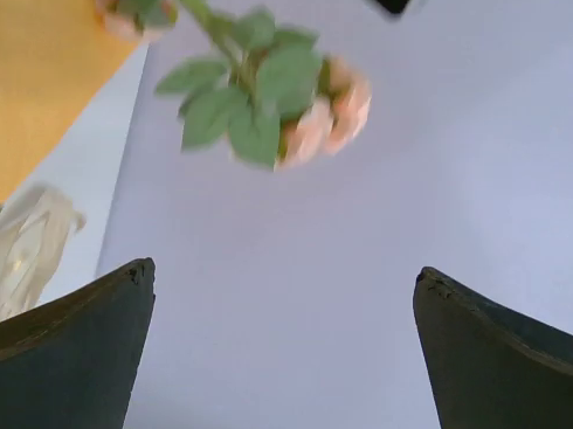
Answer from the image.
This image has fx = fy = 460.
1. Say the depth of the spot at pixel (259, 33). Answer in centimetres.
About 23.5 cm.
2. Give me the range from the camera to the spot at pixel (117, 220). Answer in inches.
About 24.8 in.
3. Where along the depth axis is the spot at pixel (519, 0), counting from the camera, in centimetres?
The camera is 53.7 cm from the spot at pixel (519, 0).
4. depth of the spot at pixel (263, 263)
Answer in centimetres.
The spot at pixel (263, 263) sits about 61.7 cm away.
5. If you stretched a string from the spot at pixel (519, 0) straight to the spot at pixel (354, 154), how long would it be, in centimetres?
Approximately 26.4 cm.
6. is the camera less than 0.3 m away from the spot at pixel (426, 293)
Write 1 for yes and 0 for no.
1
